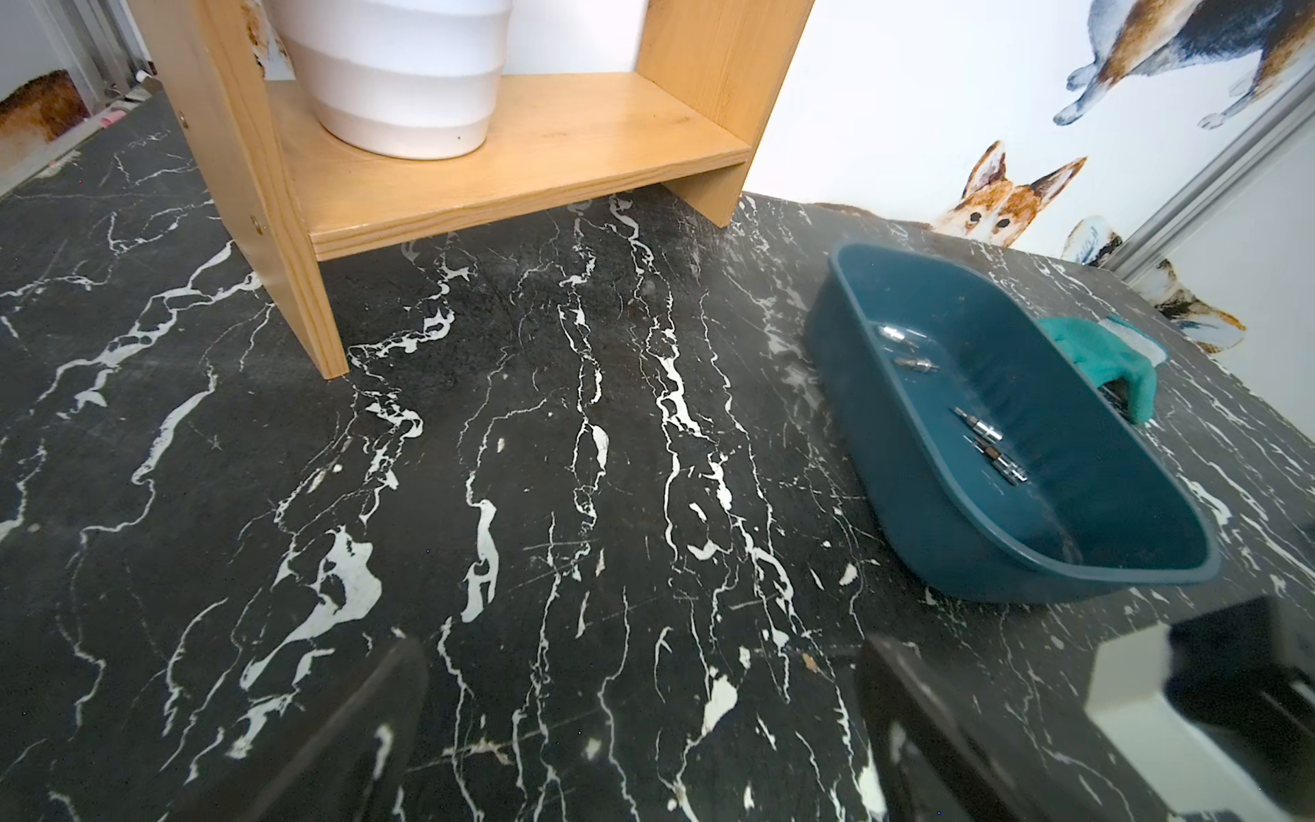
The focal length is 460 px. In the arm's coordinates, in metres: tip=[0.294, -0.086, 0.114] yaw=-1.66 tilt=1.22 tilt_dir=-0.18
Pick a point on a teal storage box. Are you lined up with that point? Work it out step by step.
Teal storage box: at (1084, 532)
Spot straight below the gripper: (572, 743)
Gap right in the picture ≈ 0.304 m
Gap up in the picture ≈ 0.108 m
Picture right, in the arm's axes = (cos(yaw), sin(yaw)) = (cos(-1.66), sin(-1.66)) = (-0.089, -0.996)
Picture up, in the arm's axes = (-sin(yaw), cos(yaw)) = (0.996, -0.089)
Move = gap right × picture right + gap up × picture up = 0.304 × (-0.089, -0.996) + 0.108 × (0.996, -0.089) = (0.081, -0.312) m
Goal = tip + move = (0.294, -0.086) + (0.081, -0.312) = (0.375, -0.398) m
Length of the move = √(0.081² + (-0.312)²) = 0.322 m
Lined up (within 0.02 m)? 0.322 ≥ 0.02, so no
